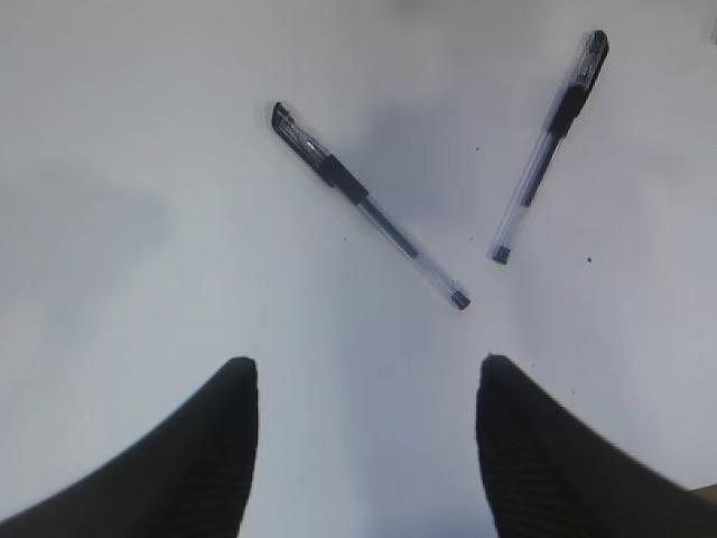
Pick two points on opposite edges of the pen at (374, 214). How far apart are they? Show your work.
True size ≈ 15.0 cm
Edges: (273, 112), (466, 306)
Size in the image = √((466 - 273)² + (306 - 112)²) = 274 px
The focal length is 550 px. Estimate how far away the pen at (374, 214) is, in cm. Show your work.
Depth = focal length × true size / size in the image = 550 × 15.0 / 274 = 30.1 cm
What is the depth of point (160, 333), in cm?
28.8
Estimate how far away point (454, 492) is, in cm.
30.8
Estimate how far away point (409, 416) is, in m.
0.306
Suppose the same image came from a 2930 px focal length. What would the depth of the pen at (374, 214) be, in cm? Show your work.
Depth = focal length × true size / size in the image = 2930 × 15.0 / 274 = 160.4 cm
